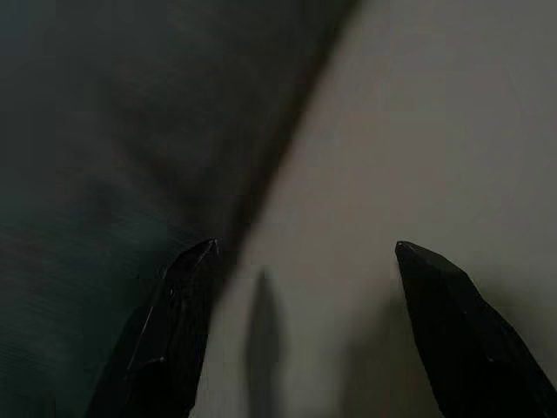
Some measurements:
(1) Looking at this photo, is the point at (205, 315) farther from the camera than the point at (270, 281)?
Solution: No.
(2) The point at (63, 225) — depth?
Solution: Approx. 9.7 cm.
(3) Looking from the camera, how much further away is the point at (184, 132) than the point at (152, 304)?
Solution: Approx. 5.0 cm.
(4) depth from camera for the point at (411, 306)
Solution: Approx. 9.9 cm.
